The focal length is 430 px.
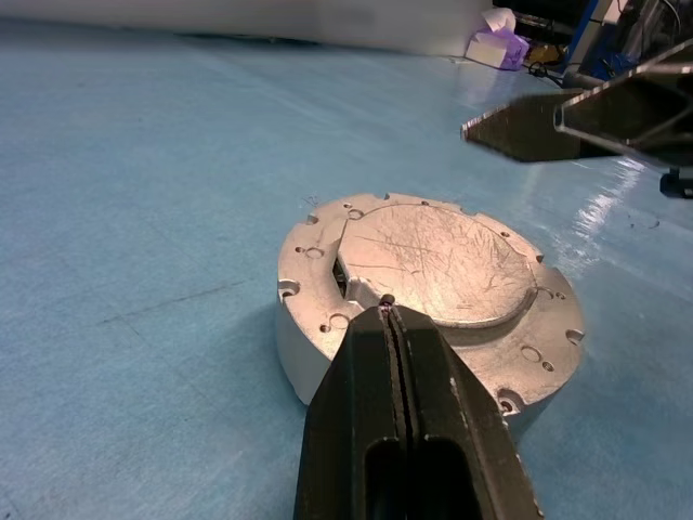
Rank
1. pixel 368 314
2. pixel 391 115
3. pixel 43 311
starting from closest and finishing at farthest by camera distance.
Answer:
1. pixel 368 314
2. pixel 43 311
3. pixel 391 115

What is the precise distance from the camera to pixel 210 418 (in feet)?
0.39

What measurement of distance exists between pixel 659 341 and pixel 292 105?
1.050 feet

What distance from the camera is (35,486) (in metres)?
0.10

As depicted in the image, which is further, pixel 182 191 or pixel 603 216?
pixel 603 216

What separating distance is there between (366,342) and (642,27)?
3.665 ft

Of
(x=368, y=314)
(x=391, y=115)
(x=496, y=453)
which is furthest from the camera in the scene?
(x=391, y=115)

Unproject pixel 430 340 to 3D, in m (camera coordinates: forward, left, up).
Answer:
(0.080, -0.016, -0.014)

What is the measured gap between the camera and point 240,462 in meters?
0.11

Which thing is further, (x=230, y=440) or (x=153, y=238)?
(x=153, y=238)

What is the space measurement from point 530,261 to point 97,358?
139 mm

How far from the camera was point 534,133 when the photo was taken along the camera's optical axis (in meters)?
0.15

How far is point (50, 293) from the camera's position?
0.468 ft

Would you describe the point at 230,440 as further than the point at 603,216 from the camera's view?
No

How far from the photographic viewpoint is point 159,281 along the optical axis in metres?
0.16

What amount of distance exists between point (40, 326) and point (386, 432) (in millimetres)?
122

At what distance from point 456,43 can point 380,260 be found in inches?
35.47

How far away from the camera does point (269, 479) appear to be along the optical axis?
110 mm

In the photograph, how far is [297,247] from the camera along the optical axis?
13.3 cm

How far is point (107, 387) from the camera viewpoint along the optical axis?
11.9cm

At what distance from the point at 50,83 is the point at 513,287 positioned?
0.34m

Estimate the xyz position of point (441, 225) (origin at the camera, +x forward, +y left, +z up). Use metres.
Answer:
(0.144, -0.032, 0.014)

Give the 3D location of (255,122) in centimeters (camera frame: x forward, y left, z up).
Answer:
(32.3, 6.9, 10.9)
